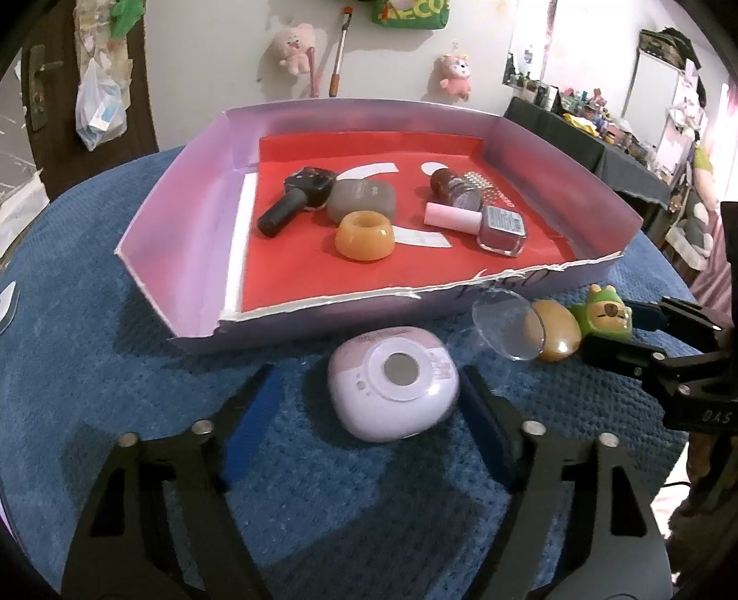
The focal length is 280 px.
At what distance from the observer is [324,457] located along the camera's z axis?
0.329 feet

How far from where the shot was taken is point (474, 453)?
10.4 cm

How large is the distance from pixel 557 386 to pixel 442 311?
81 mm

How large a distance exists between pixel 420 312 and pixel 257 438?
8.7cm

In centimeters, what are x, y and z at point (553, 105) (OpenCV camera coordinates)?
(103.1, -104.9, 104.8)

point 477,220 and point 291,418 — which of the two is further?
point 477,220

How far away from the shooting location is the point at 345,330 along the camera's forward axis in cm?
13.1

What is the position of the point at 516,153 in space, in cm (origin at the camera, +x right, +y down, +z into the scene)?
(17.3, -16.5, 26.5)

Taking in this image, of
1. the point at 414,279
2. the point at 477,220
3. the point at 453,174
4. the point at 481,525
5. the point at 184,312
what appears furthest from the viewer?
the point at 453,174

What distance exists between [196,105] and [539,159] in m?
1.373

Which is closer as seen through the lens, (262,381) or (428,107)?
(262,381)

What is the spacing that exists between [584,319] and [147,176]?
461 millimetres

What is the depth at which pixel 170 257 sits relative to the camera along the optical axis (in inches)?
4.40

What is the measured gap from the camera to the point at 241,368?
0.400 ft

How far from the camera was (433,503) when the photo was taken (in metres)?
0.089

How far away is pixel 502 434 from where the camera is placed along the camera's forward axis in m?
0.071

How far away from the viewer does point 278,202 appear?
0.185 meters
